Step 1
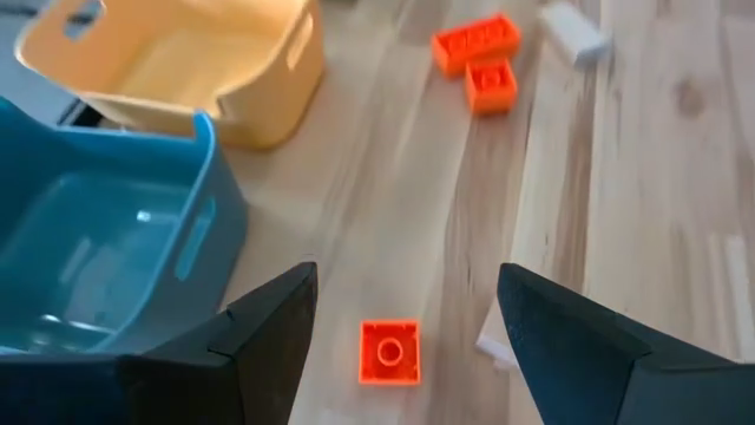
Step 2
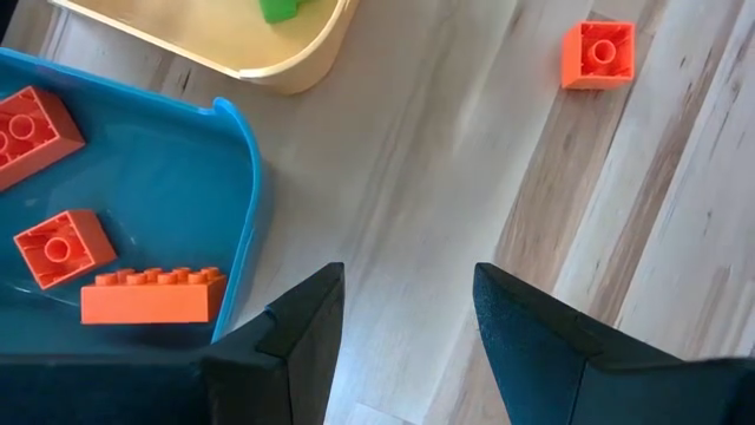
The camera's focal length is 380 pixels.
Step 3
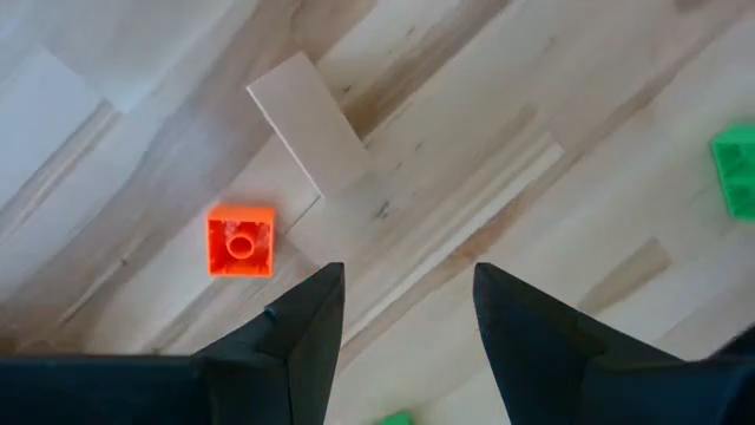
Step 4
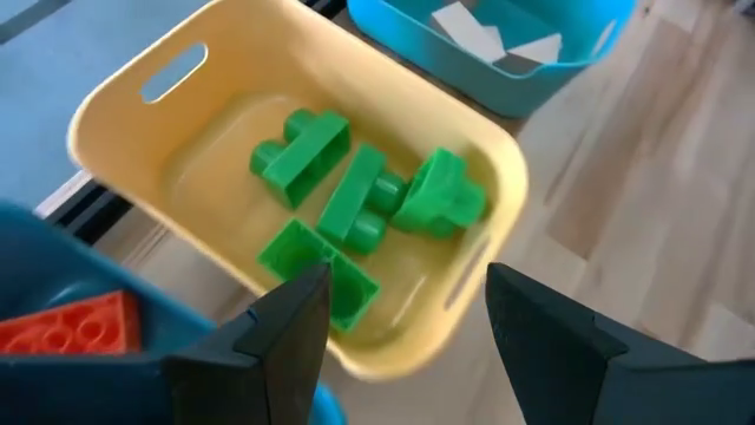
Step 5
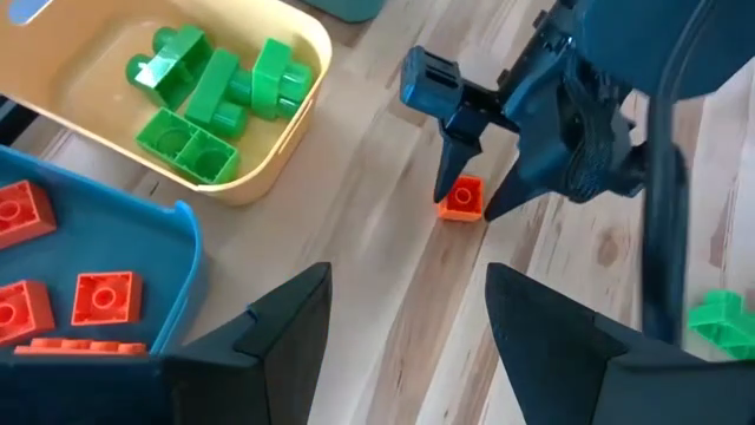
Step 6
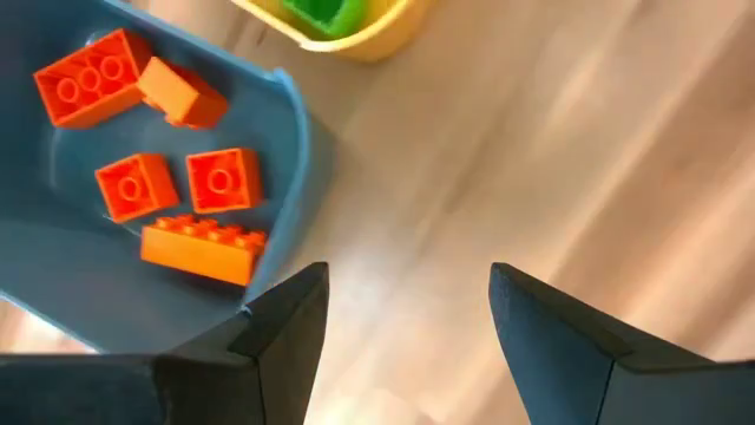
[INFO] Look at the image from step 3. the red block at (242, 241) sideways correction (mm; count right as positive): -82
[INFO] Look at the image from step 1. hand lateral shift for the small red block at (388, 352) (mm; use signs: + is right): -6
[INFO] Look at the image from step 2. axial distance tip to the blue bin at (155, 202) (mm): 117
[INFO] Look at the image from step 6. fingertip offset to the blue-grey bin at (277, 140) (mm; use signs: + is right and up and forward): -70, 21, 127
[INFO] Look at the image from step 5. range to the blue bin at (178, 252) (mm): 280
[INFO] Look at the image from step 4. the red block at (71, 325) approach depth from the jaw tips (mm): 71
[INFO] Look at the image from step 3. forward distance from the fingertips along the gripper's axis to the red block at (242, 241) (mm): 85
